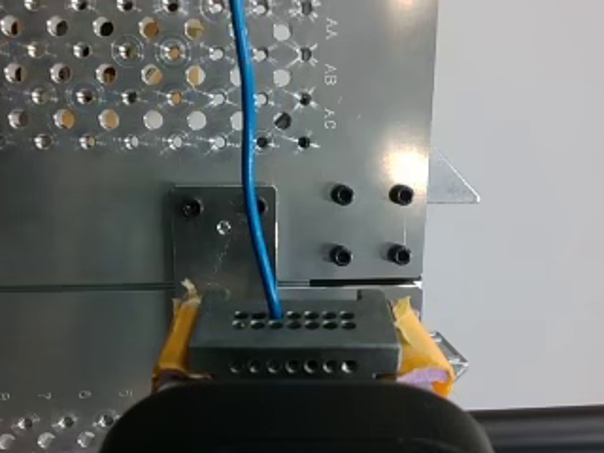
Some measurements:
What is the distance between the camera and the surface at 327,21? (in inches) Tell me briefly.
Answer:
The surface at 327,21 appears at a camera distance of 10 inches.
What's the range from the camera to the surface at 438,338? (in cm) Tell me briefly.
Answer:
The estimated depth of the surface at 438,338 from the camera is 33 centimeters.
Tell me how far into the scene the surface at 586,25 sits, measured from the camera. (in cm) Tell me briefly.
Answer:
Relative to the camera, the surface at 586,25 sits at a depth of 29 centimeters.
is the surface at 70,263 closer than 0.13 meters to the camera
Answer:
no
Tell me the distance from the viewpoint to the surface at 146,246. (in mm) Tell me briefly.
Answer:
In camera coordinates, the surface at 146,246 has a depth of 272 millimeters.
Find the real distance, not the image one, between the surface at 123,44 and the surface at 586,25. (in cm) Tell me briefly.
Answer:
The surface at 123,44 and the surface at 586,25 sit about 23 centimeters from each other.
